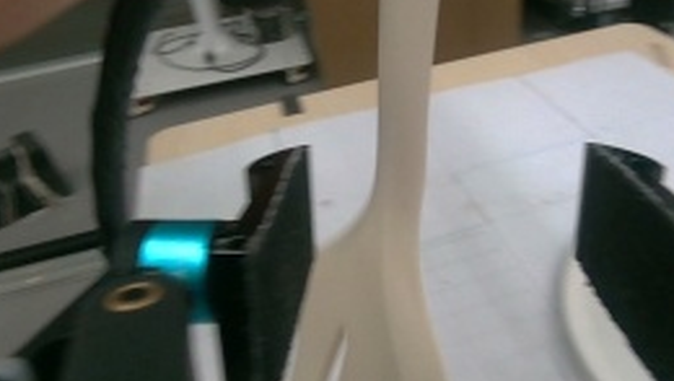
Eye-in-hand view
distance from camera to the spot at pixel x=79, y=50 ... 111.4in
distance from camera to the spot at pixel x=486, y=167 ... 17.4in
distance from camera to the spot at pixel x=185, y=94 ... 94.1in
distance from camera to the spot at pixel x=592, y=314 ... 11.8in
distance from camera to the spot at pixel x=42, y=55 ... 111.4in
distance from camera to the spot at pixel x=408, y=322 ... 5.5in
